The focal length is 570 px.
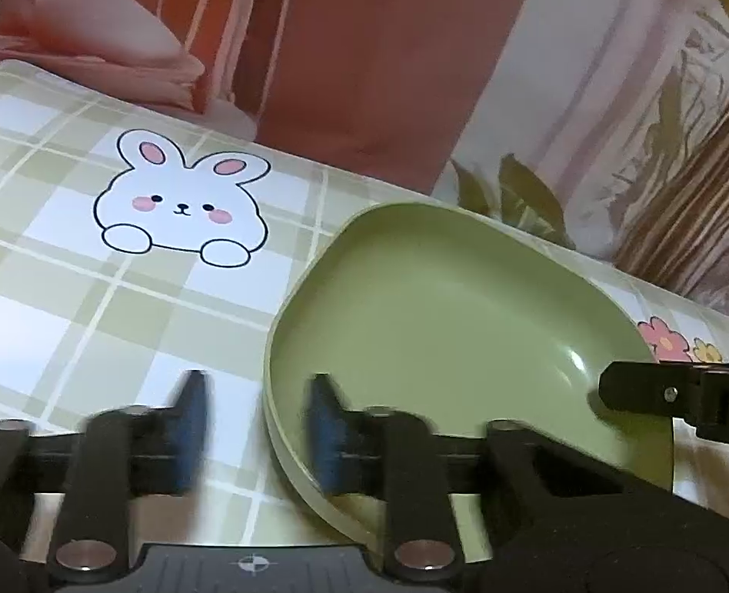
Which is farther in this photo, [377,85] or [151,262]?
[377,85]

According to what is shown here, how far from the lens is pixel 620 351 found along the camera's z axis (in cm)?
20.9

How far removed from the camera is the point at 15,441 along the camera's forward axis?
0.254 feet

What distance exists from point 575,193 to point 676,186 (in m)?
0.07

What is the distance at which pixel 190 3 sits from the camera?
0.24 meters

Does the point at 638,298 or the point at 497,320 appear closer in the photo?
the point at 497,320

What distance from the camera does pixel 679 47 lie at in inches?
9.44

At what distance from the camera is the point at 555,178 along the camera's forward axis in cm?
31.9

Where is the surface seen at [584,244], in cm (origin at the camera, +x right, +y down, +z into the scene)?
(14.4, -3.0, 35.4)

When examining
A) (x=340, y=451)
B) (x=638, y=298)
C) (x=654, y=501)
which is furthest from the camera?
(x=638, y=298)

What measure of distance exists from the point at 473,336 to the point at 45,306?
14.8 cm

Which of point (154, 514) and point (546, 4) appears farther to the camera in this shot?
point (546, 4)

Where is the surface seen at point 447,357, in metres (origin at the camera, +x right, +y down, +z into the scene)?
(0.029, 0.021, 0.201)

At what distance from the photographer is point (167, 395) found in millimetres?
162

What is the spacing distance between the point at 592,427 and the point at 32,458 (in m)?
0.18

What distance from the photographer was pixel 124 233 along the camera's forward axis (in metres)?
0.20

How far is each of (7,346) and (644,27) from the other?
0.30 meters

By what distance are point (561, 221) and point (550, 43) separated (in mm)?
123

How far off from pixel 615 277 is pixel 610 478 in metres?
0.26

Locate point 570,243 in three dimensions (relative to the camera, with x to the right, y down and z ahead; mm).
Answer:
(134, -31, 356)

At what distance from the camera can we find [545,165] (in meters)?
0.31

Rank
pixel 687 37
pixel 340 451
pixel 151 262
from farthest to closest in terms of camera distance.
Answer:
pixel 687 37, pixel 151 262, pixel 340 451

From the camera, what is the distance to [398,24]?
0.25 meters
